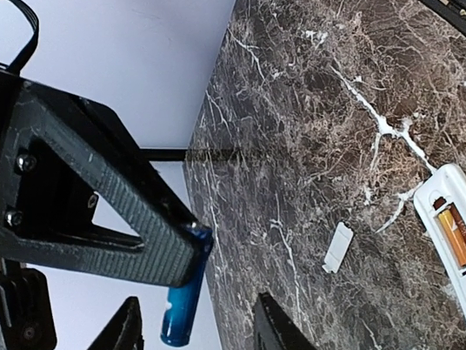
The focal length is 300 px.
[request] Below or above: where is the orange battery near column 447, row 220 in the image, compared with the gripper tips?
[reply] The orange battery near column 447, row 220 appears above the gripper tips in the image.
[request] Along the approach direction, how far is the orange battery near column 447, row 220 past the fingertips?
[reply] Roughly 5.9 centimeters ahead of the tips.
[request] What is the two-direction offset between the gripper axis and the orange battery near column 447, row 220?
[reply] Shift 17.9 centimeters right and 2.1 centimeters down.
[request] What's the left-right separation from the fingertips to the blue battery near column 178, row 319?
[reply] 0.6 centimeters left or so.
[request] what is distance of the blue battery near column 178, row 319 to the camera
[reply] 8.2 centimeters.
